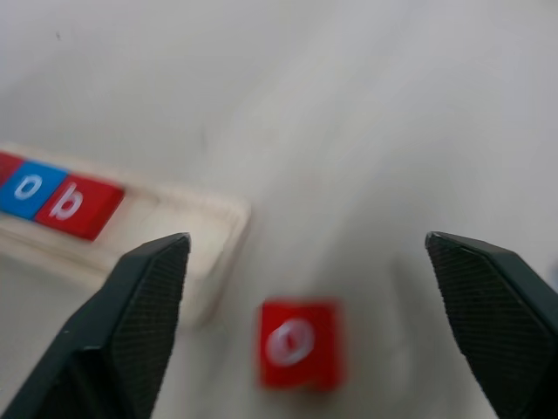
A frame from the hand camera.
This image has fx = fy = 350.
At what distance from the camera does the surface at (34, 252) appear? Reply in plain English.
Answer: Relative to the camera, the surface at (34, 252) sits at a depth of 172 millimetres.
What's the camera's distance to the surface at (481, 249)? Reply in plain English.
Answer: The range from the camera to the surface at (481, 249) is 79 millimetres.
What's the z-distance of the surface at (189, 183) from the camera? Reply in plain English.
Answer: Along the camera's viewing axis, the surface at (189, 183) is 189 millimetres out.
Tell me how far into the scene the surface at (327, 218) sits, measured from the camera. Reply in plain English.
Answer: The surface at (327, 218) lies at roughly 170 millimetres from the camera.
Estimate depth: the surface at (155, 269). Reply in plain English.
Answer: The surface at (155, 269) has a depth from the camera of 76 millimetres.
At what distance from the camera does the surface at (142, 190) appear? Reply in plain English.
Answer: The range from the camera to the surface at (142, 190) is 187 millimetres.
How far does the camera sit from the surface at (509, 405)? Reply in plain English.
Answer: Looking through the camera, the surface at (509, 405) is about 68 millimetres away.
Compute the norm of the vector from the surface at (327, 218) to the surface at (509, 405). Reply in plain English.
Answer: The straight-line distance between the surface at (327, 218) and the surface at (509, 405) is 110 millimetres.
